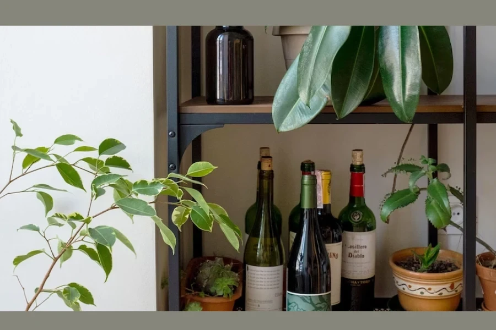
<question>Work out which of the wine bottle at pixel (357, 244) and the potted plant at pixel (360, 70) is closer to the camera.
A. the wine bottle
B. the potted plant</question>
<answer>B.</answer>
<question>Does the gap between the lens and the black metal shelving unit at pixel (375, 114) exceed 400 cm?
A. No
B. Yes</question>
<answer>A.</answer>
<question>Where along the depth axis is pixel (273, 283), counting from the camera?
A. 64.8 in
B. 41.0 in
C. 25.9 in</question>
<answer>A.</answer>
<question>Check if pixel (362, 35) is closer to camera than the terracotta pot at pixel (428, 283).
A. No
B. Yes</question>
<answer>B.</answer>
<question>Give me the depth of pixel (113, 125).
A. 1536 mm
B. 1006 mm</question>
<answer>A.</answer>
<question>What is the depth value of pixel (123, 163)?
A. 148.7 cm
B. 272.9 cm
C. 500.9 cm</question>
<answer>A.</answer>
